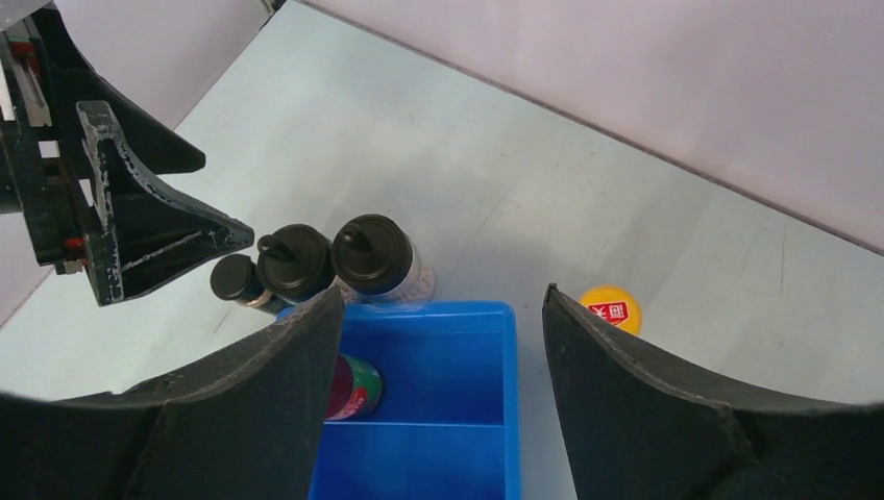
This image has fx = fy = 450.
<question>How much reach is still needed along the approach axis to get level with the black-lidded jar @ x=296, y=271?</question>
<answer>The black-lidded jar @ x=296, y=271 is 13.2 centimetres ahead.</answer>
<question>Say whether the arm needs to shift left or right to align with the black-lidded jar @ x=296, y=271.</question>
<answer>Going by the photo, left.</answer>
